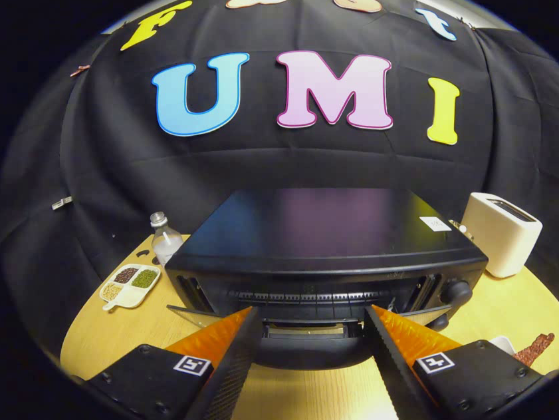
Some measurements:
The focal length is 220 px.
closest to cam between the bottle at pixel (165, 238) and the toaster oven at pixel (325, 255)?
The toaster oven.
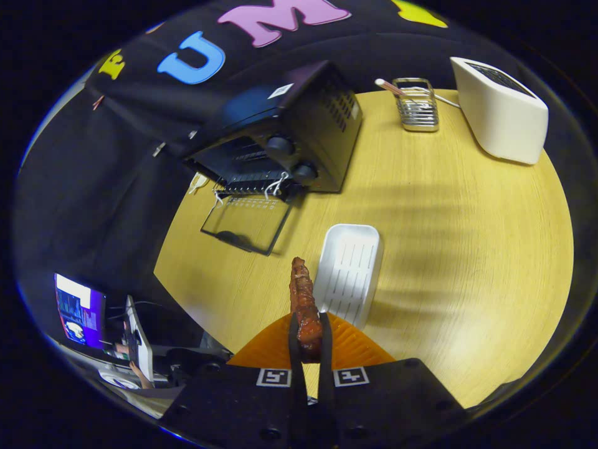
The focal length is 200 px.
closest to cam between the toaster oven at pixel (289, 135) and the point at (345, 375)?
The point at (345, 375).
